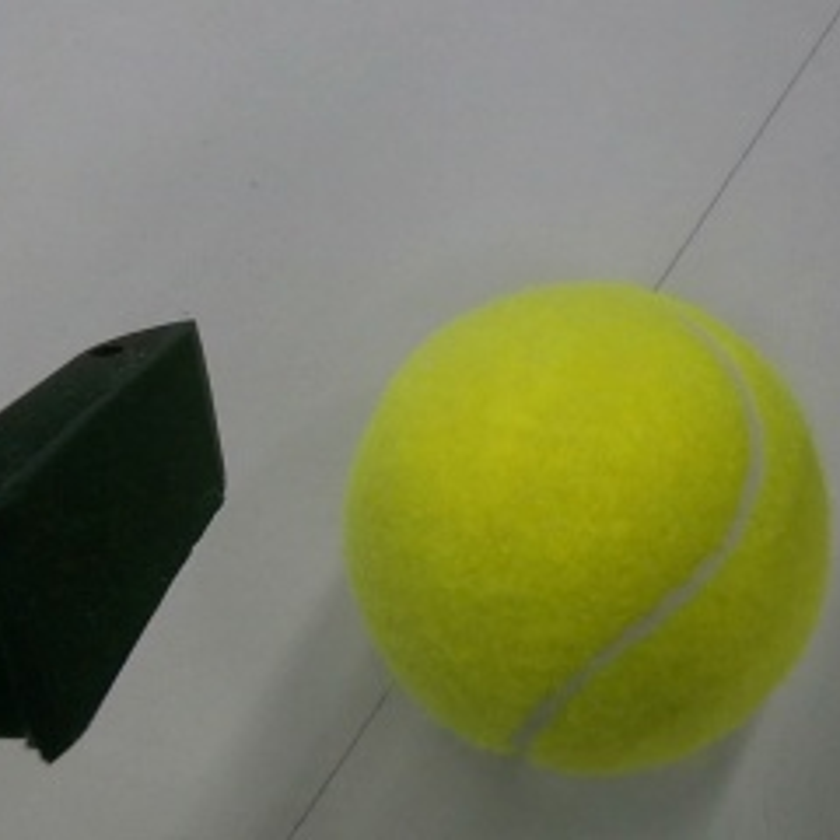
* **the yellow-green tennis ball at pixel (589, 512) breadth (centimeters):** 6
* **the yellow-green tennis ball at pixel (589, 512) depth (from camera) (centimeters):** 8
